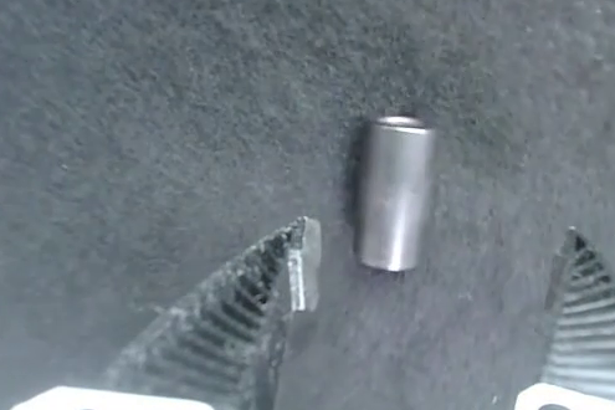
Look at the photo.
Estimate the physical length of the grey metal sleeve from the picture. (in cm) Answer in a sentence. The maximum extent of the grey metal sleeve is roughly 4.2 centimeters.
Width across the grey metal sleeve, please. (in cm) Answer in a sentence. The grey metal sleeve is roughly 1.9 centimeters across.
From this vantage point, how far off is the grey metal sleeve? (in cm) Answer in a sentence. The picture puts the grey metal sleeve at a depth of 14.7 centimeters.
